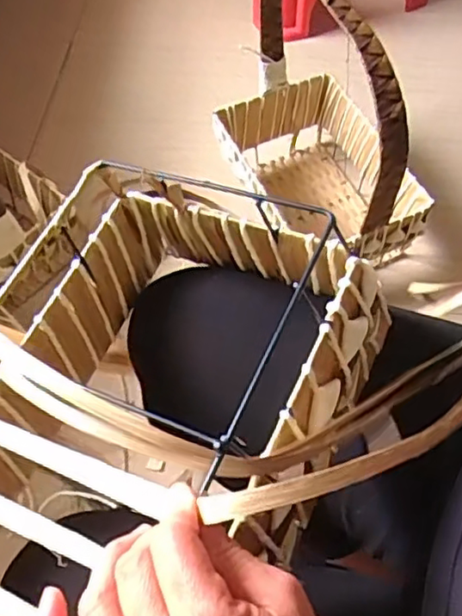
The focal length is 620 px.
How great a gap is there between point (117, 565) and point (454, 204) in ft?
3.388

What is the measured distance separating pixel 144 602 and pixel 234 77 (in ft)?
4.063

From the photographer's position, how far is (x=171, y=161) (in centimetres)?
125.7

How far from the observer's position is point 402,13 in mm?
1494

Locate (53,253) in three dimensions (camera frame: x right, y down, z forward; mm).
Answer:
(-289, -91, 1046)

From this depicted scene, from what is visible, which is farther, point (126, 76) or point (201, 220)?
point (126, 76)

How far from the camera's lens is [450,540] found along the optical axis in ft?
1.286

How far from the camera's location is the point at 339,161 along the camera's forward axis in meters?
1.184

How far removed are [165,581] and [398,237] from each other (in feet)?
2.598

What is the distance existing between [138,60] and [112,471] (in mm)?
1252

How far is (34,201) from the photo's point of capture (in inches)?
38.22

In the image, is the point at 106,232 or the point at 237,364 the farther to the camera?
the point at 237,364

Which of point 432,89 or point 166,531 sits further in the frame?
point 432,89

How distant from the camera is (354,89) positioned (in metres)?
1.285

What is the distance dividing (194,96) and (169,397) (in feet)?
3.074

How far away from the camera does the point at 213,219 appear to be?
459 millimetres

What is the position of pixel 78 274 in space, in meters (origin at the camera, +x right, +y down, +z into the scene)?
(-0.110, -0.025, 0.463)

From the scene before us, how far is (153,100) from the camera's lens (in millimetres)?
1332

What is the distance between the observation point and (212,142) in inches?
47.45

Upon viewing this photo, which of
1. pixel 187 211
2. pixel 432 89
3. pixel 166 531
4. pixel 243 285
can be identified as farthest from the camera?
pixel 432 89

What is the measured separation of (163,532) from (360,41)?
2.089 feet

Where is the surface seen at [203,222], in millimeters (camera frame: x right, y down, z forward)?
(-20, -65, 469)

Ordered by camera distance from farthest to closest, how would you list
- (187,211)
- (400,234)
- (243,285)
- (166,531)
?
(400,234)
(243,285)
(187,211)
(166,531)
